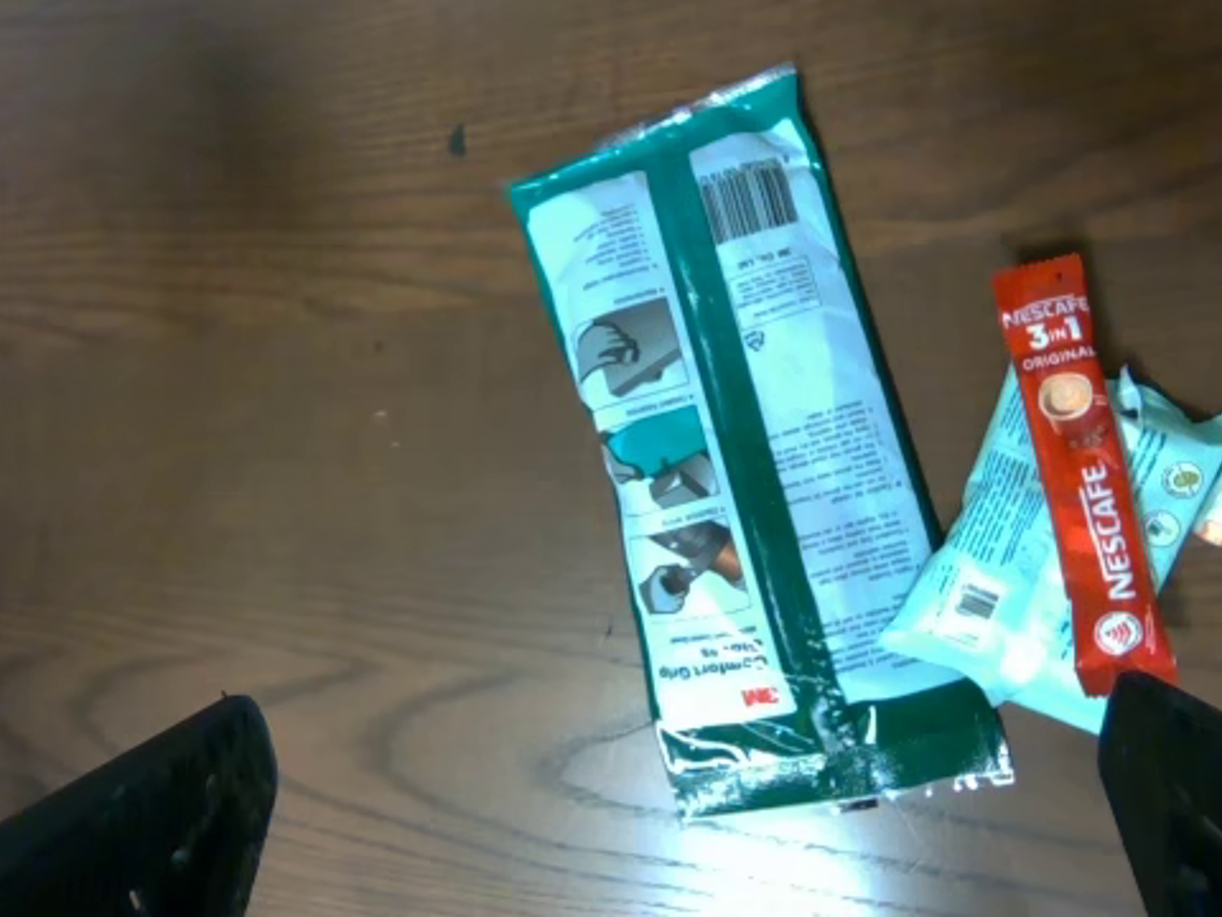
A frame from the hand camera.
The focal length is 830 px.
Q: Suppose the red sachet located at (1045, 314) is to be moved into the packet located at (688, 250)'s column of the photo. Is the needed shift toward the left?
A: Yes.
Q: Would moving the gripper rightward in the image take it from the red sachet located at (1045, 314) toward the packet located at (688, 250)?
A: No.
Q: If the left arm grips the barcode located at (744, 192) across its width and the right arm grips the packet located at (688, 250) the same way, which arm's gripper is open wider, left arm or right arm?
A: Right arm.
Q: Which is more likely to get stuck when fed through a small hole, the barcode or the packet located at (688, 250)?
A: The packet.
